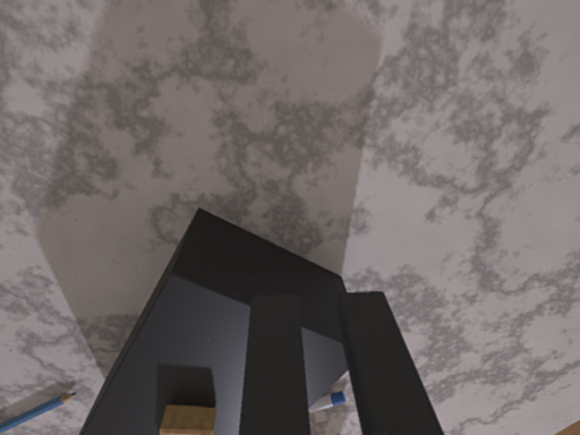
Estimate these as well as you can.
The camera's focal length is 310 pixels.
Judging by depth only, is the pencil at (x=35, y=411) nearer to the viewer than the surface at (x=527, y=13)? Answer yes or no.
No.

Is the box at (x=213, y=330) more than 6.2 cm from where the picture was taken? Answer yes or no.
Yes.

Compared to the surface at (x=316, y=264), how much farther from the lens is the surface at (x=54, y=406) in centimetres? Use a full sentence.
From the viewpoint, the surface at (x=54, y=406) is farther than the surface at (x=316, y=264) by approximately 4.0 cm.

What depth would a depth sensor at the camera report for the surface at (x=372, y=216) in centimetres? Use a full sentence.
The camera is separated from the surface at (x=372, y=216) by 19.5 cm.

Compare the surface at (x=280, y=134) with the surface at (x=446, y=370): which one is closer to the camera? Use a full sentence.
Measured from the camera, the closer of the surface at (x=280, y=134) and the surface at (x=446, y=370) is the surface at (x=280, y=134).

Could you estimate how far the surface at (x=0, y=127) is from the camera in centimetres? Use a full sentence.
The estimated depth of the surface at (x=0, y=127) from the camera is 15.6 cm.

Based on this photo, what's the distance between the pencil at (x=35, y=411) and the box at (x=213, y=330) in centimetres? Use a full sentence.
The vector from the pencil at (x=35, y=411) to the box at (x=213, y=330) has a length of 22.2 cm.

